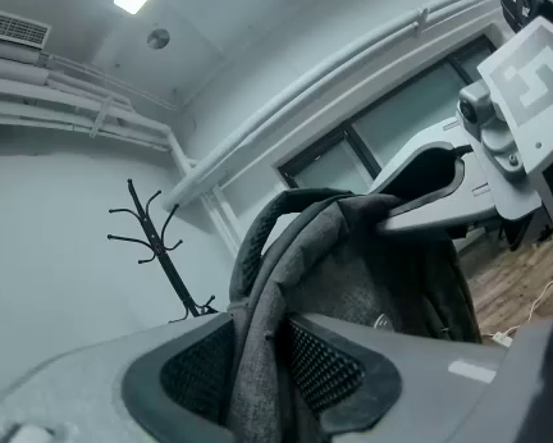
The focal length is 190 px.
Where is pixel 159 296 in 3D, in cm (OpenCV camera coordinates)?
(-96.9, 63.7, 138.2)

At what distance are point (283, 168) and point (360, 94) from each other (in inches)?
46.70

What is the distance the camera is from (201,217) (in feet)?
7.933

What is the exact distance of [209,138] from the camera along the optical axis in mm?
2068

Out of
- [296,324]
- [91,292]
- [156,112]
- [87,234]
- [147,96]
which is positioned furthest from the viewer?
[156,112]

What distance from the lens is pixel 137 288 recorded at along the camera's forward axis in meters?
1.245

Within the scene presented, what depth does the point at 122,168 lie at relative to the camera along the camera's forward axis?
63.72 inches

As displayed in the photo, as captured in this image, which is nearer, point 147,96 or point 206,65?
point 147,96

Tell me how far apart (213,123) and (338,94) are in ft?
4.711

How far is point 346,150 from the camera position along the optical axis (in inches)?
85.03

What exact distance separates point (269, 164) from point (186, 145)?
1097 millimetres

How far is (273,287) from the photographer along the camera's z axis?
9.2 cm

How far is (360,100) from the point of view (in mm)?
1727

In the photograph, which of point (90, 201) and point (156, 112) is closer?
point (90, 201)

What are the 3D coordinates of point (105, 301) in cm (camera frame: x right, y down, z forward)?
(-115.9, 56.2, 97.5)

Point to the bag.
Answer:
(374,268)

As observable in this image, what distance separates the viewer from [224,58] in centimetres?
189.3

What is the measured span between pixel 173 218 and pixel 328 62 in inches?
84.20
